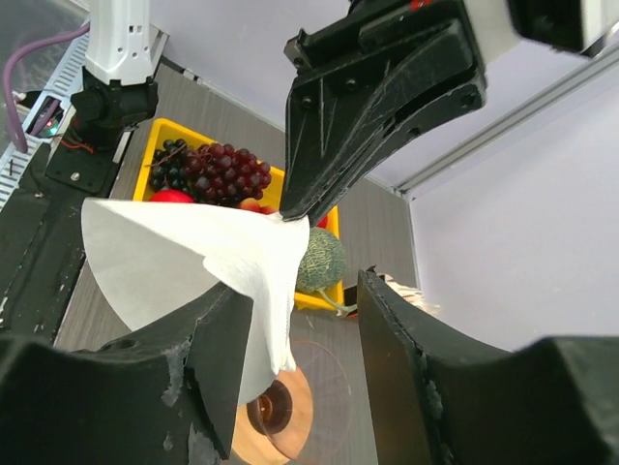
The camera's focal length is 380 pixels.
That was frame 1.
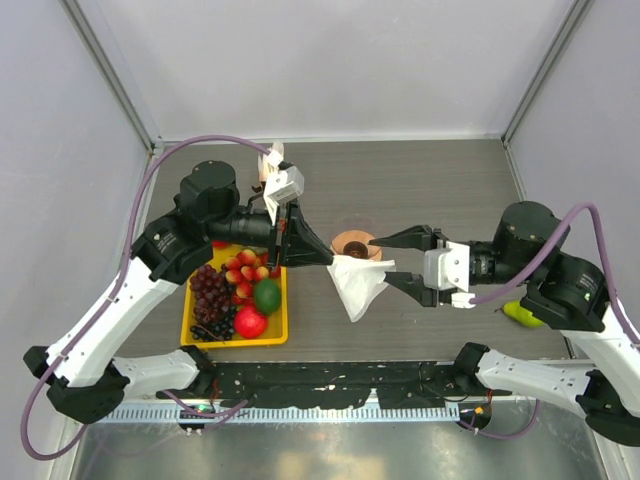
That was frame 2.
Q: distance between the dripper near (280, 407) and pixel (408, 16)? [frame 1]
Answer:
Straight line: 16.0 inches.
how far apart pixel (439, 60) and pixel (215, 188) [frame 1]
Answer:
Estimated: 18.2 inches.
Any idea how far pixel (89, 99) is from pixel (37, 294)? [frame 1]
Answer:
I get 9.7 inches.
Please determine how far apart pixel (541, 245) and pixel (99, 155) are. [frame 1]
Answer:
The distance is about 32.1 inches.
